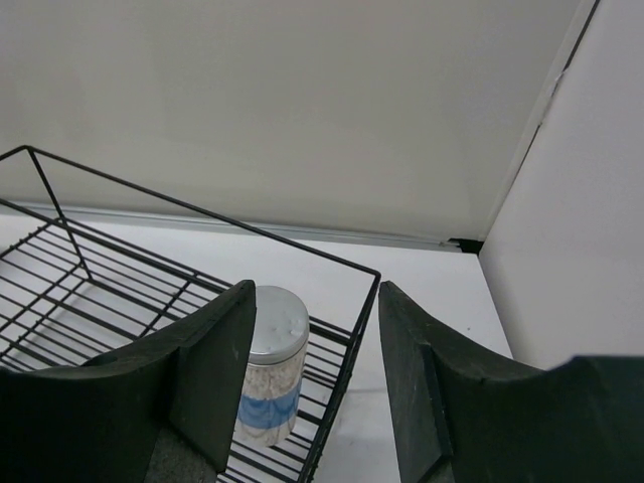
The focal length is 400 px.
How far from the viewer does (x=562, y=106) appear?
0.547m

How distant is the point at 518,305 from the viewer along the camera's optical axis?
0.623m

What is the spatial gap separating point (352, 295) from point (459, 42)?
400mm

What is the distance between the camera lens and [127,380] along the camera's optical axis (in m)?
0.059

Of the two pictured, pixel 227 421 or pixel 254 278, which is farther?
pixel 254 278

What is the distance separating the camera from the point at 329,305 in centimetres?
63.0

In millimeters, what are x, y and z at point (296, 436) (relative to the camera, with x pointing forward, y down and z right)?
(481, 242, -42)

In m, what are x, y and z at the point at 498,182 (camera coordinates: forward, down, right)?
(0.677, -0.096, 0.288)

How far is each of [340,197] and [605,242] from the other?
1.335 ft

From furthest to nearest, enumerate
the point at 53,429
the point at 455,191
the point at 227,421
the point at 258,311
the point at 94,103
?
1. the point at 455,191
2. the point at 94,103
3. the point at 258,311
4. the point at 227,421
5. the point at 53,429

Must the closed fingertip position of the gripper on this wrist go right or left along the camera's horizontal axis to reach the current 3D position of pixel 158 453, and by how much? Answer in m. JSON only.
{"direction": "left", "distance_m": 0.025}

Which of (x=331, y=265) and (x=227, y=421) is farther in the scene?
(x=331, y=265)

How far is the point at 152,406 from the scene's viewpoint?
0.219ft

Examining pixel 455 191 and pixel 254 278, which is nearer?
pixel 254 278

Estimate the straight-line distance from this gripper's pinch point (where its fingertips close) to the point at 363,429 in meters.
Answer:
0.416

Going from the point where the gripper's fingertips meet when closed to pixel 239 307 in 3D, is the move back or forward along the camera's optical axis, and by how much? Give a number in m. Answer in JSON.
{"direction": "back", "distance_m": 0.024}

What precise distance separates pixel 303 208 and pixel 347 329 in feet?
0.819

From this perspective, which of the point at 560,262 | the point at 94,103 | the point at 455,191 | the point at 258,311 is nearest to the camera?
the point at 258,311

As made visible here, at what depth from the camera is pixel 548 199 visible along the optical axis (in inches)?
22.34

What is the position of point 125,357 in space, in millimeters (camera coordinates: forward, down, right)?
(77, 23, -41)

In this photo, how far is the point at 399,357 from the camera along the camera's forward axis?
0.332 ft

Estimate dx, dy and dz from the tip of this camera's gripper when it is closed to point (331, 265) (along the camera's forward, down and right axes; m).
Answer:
(0.543, 0.027, 0.007)

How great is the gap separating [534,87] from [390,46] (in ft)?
0.709

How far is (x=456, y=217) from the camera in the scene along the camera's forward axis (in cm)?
73.9

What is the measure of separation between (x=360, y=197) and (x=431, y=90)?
0.729 feet

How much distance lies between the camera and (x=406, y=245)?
761 millimetres

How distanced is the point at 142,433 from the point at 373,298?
0.287 meters
